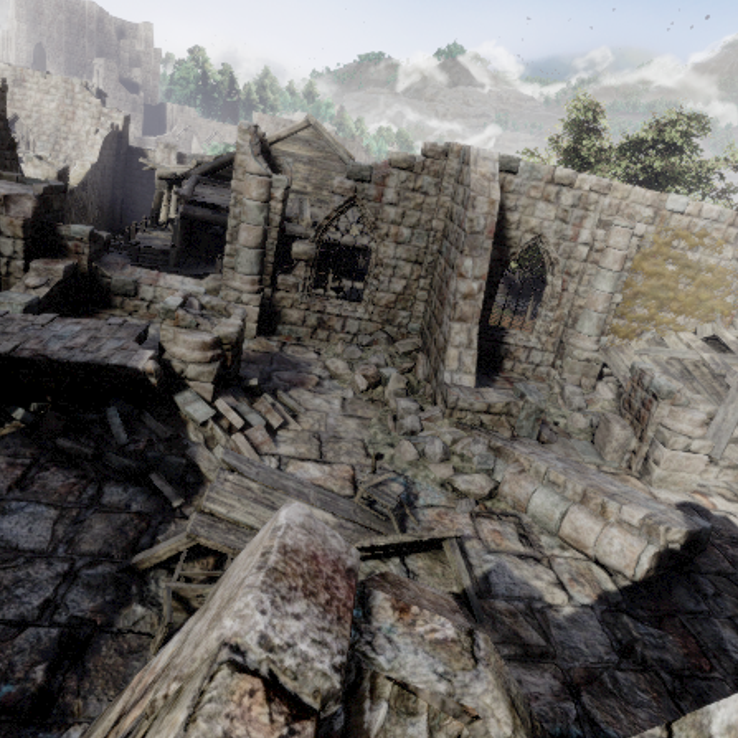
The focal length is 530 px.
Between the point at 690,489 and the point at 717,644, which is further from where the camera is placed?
the point at 690,489

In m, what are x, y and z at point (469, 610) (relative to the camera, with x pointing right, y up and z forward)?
(1.33, -3.13, 7.11)

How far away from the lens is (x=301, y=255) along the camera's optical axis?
14355 mm

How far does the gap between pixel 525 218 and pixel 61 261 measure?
12.2 metres

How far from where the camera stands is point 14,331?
9582 millimetres

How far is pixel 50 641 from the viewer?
569cm

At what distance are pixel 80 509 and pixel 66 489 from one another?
0.52 m

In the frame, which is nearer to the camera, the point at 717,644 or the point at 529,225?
the point at 717,644

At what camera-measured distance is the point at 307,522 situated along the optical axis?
1.63m

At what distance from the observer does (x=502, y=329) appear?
15.9 meters

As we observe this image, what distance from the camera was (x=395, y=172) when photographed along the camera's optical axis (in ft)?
44.9

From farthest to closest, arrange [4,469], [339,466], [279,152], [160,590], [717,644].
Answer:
[279,152]
[339,466]
[4,469]
[717,644]
[160,590]

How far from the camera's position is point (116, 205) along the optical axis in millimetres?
35317

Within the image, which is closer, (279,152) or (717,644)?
(717,644)

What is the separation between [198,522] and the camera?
6.45 meters

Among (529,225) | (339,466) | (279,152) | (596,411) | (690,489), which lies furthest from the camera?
(279,152)

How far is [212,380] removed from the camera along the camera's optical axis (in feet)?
31.3

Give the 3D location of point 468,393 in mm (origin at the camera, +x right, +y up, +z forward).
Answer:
(2120, -499, 11209)

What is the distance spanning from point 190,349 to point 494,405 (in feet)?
19.9

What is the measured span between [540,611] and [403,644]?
6.75 metres

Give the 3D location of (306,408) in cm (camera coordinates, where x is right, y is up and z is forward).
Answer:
(-132, -81, 1142)

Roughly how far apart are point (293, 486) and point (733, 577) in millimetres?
7440

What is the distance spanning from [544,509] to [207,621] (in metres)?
8.47
